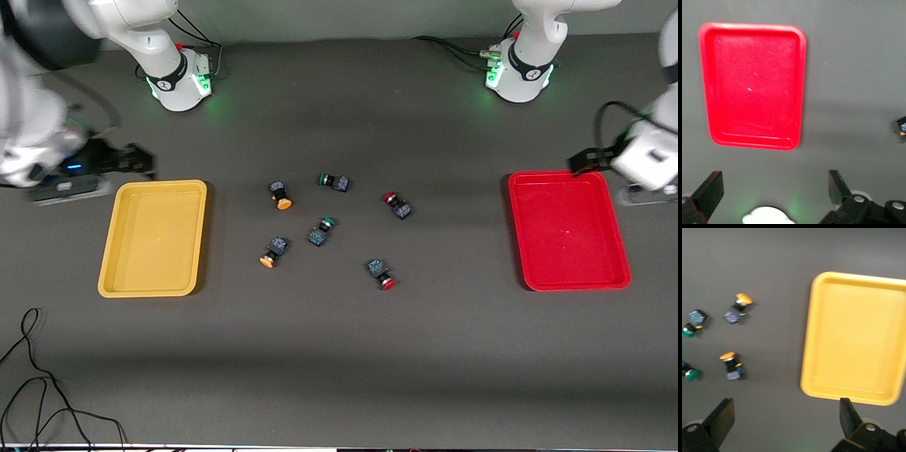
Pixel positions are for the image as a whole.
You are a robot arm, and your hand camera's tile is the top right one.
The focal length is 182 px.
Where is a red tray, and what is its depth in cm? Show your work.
Position in the image: (753, 87)
Edge pixels: (749, 147), (753, 24)
Apparent span = sqrt((753 - 749)^2 + (147 - 24)^2) = 123 px
Actual span ≈ 33.1 cm
Distance = focal length * actual span / apparent span = 182 * 33.1 / 123 = 49.0 cm
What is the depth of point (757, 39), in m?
0.46
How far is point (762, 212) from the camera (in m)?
0.63
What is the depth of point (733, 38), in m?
0.46
